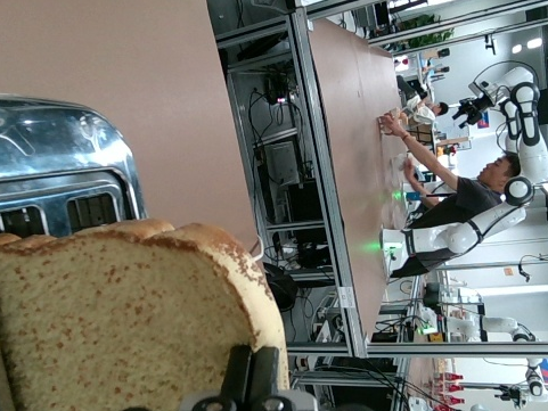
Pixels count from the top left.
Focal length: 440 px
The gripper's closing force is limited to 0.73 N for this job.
### Of the point at (x=230, y=261) and the point at (x=43, y=260), which lies nearer to the camera?
The point at (x=230, y=261)

### Which sits in front relative to the camera, the point at pixel (x=109, y=315) or the toaster at pixel (x=18, y=150)?
The point at pixel (x=109, y=315)

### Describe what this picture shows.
A gripper is at a slice of bread near a shiny metal toaster, while people and white robot arms are visible at other workstations in the background.

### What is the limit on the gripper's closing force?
The gripper's closing force is limited to 0.73 N.

### Which object, the point at (x=71, y=245) or the point at (x=254, y=303), has more distance to the camera?
The point at (x=71, y=245)

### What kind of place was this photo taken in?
A robotics lab or workshop

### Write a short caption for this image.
A robot gripper with sliced bread beside a silver toaster in a robotics lab.

